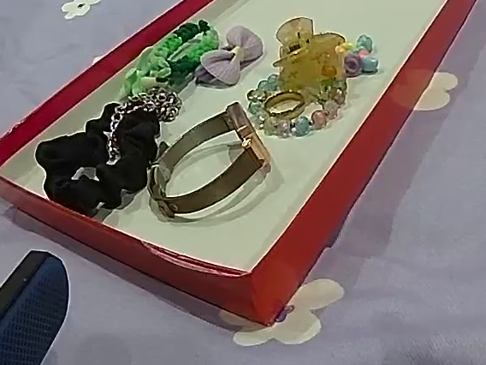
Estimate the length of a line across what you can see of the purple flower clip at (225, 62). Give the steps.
Physical span ≈ 4.8 cm
Edges: (205, 83), (254, 34)
Span in the image = √((254 - 205)² + (83 - 34)²) = 69 px
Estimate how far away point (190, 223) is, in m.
0.23
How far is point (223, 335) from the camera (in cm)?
16.6
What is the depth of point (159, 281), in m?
0.20
